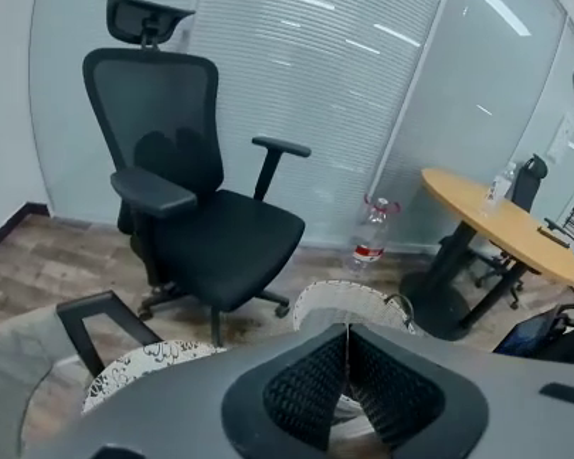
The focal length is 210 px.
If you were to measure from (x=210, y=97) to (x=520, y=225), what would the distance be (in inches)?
58.61

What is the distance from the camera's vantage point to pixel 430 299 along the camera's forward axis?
1178mm

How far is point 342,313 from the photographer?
791mm

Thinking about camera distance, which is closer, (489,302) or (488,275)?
(489,302)

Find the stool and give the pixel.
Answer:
(139,367)

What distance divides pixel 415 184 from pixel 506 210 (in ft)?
1.931

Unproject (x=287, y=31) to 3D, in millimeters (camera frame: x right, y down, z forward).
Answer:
(-55, -878, 766)

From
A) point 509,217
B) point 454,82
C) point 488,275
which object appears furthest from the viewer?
point 488,275

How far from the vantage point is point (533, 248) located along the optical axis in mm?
445

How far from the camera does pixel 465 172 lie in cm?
111.7

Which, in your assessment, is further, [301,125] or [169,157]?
[301,125]

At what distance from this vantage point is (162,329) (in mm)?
893

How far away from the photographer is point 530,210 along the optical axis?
121.8 cm

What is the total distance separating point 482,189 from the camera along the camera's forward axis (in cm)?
95.8

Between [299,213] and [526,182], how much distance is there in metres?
1.941

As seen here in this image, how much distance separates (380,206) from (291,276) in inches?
25.85

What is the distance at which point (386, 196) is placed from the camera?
126.8cm

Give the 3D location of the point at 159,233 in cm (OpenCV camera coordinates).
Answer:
(-43.3, 1.4, 71.6)
